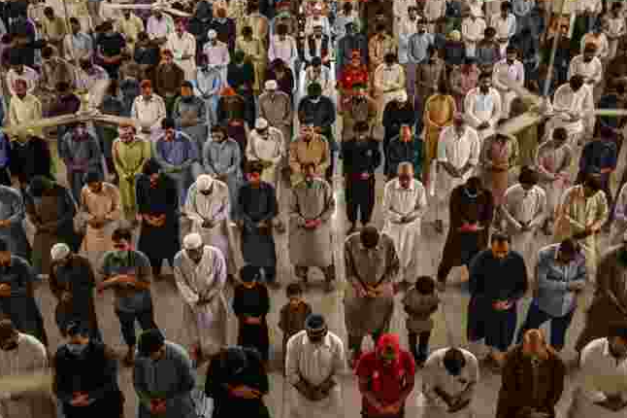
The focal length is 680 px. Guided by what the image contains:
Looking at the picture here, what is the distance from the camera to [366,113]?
8.16 meters

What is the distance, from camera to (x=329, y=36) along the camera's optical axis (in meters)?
12.1

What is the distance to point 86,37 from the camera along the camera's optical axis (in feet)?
36.3

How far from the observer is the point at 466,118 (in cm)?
808

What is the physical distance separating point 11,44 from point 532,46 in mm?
8915

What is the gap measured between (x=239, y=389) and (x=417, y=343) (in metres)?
1.83

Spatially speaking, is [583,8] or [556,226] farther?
[583,8]

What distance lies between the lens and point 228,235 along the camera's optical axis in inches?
268

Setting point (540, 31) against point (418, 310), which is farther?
point (540, 31)

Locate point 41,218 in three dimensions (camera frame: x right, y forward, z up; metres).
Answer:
(-2.63, 6.53, -0.09)

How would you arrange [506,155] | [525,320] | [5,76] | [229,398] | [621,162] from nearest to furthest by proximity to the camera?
[229,398] → [525,320] → [506,155] → [621,162] → [5,76]

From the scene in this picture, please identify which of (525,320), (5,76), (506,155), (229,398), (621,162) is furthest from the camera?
(5,76)

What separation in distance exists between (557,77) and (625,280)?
6.30 m

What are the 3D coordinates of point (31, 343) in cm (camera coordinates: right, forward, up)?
(-197, 475, -94)

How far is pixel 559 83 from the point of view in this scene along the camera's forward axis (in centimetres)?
1066

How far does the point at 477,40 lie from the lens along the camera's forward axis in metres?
11.8

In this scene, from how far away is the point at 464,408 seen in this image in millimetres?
4678

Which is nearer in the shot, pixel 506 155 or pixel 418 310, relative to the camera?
pixel 418 310

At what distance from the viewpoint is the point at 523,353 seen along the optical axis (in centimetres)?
442

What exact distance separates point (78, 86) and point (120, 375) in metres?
4.37

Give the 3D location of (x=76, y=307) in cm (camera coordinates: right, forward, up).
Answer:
(-193, 553, -80)

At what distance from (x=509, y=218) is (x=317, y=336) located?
8.90 feet

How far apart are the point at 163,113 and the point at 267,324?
139 inches
